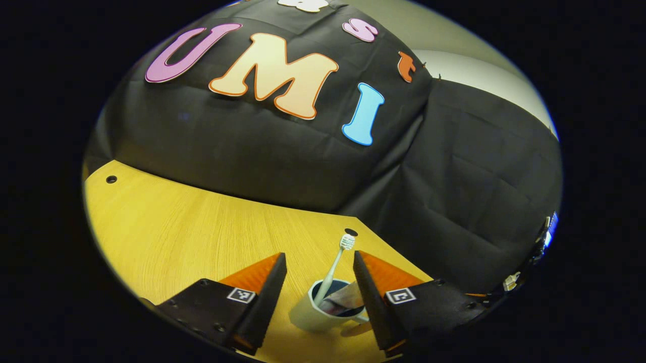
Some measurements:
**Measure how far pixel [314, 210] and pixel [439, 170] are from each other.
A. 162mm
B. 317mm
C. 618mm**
C.

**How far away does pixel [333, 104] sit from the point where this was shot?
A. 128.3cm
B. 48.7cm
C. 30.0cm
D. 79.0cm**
B.

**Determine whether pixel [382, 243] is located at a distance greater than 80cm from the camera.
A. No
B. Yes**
A.

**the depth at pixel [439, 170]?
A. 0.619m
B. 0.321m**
A.

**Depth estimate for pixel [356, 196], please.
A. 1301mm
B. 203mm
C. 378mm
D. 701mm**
D.

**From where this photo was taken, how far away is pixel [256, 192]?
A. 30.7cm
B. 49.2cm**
B.

